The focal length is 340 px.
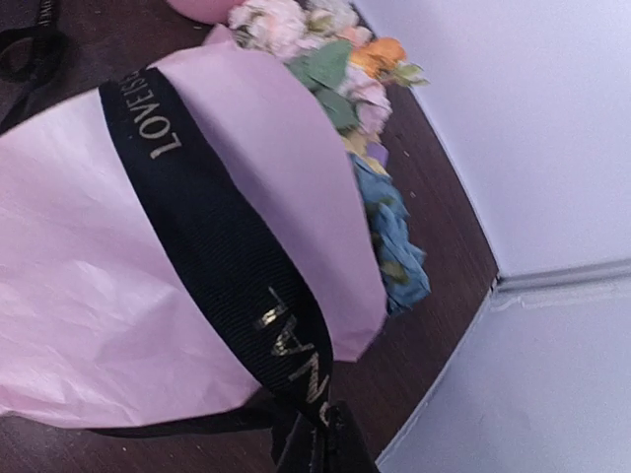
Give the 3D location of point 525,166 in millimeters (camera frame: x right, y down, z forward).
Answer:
(318, -106, 443)

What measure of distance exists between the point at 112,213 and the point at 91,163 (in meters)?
0.02

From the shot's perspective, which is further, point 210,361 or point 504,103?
point 504,103

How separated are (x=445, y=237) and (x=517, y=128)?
0.668ft

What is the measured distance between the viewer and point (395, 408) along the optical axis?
35.2cm

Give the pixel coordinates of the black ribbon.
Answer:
(212,247)

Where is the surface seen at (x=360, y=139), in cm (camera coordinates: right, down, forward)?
(3.7, -8.9, 30.2)

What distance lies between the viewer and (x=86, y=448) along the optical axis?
0.579 feet

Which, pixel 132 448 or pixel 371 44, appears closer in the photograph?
pixel 132 448

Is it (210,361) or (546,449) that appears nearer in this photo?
(210,361)

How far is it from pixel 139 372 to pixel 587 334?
52.6 cm

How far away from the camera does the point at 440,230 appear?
454mm

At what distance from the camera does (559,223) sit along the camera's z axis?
1.459 feet

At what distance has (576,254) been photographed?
1.455 ft

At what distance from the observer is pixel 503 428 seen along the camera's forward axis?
0.33m

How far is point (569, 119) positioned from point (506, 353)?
361 mm

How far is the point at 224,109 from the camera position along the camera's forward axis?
123 mm

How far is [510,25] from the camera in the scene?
34.9 cm
